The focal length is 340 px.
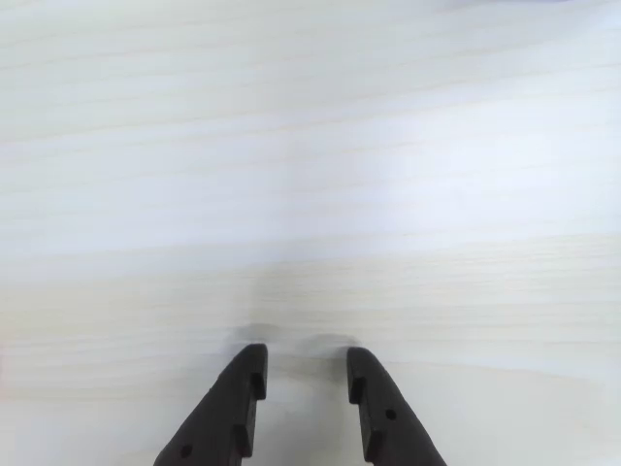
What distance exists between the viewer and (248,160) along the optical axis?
128 millimetres

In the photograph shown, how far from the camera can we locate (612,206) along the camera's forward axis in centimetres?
11.4

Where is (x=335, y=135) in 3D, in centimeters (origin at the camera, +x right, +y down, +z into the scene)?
(1.9, -4.4, 12.4)

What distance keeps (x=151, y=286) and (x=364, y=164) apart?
93mm

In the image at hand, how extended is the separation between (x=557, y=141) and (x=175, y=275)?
0.479 ft

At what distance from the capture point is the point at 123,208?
0.133 metres

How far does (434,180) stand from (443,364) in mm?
66

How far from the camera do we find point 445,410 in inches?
4.76

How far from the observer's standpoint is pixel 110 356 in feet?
0.437

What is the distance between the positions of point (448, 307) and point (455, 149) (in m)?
0.056

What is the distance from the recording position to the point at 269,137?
12.7 cm

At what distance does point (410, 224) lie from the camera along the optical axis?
4.80 inches

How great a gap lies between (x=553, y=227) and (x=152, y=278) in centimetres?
14.7

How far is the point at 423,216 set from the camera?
12.2 cm

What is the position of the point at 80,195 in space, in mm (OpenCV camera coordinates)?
(-81, -24, 134)

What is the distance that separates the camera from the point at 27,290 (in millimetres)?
136

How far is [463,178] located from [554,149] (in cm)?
3.2

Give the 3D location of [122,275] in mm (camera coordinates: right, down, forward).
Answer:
(-63, 8, 133)
